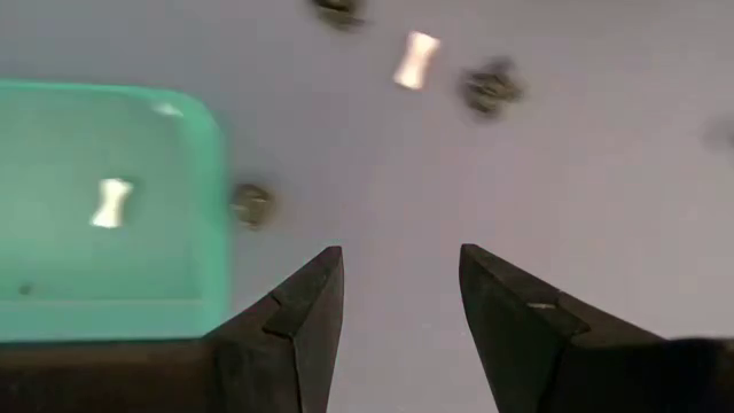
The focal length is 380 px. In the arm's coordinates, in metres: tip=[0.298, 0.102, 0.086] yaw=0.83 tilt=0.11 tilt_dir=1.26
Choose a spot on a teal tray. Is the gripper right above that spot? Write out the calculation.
Teal tray: at (123, 282)
Going straight down, the gripper lands at: (366, 188)
Offset right in the image ≈ -0.128 m
Offset up in the image ≈ -0.048 m
Image right, in the arm's axes = (cos(yaw), sin(yaw)) = (cos(0.83), sin(0.83)) = (0.675, 0.738)
Image up, in the arm's axes = (-sin(yaw), cos(yaw)) = (-0.738, 0.675)
Move = offset right × image right + offset up × image up = -0.128 × (0.675, 0.738) + (-0.048) × (-0.738, 0.675) = (-0.051, -0.127) m
Goal = tip + move = (0.298, 0.102) + (-0.051, -0.127) = (0.247, -0.025) m
Length of the move = √((-0.051)² + (-0.127)²) = 0.137 m
Lined up (within 0.02 m)? 0.137 ≥ 0.02, so no
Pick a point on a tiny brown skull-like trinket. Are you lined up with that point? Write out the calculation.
Tiny brown skull-like trinket: at (490, 86)
Going straight down, the gripper lands at: (366, 188)
Offset right in the image ≈ 0.061 m
Offset up in the image ≈ 0.052 m
Image right, in the arm's axes = (cos(yaw), sin(yaw)) = (cos(0.83), sin(0.83)) = (0.675, 0.738)
Image up, in the arm's axes = (-sin(yaw), cos(yaw)) = (-0.738, 0.675)
Move = offset right × image right + offset up × image up = 0.061 × (0.675, 0.738) + 0.052 × (-0.738, 0.675) = (0.003, 0.080) m
Goal = tip + move = (0.298, 0.102) + (0.003, 0.080) = (0.301, 0.182) m
Length of the move = √(0.003² + 0.080²) = 0.080 m
Lined up (within 0.02 m)? 0.080 ≥ 0.02, so no
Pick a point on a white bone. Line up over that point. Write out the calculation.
White bone: at (116, 188)
Going straight down, the gripper lands at: (366, 188)
Offset right in the image ≈ -0.121 m
Offset up in the image ≈ 0.003 m
Image right, in the arm's axes = (cos(yaw), sin(yaw)) = (cos(0.83), sin(0.83)) = (0.675, 0.738)
Image up, in the arm's axes = (-sin(yaw), cos(yaw)) = (-0.738, 0.675)
Move = offset right × image right + offset up × image up = -0.121 × (0.675, 0.738) + 0.003 × (-0.738, 0.675) = (-0.084, -0.087) m
Goal = tip + move = (0.298, 0.102) + (-0.084, -0.087) = (0.214, 0.015) m
Length of the move = √((-0.084)² + (-0.087)²) = 0.121 m
Lined up already (within 0.02 m)? 0.121 ≥ 0.02, so no
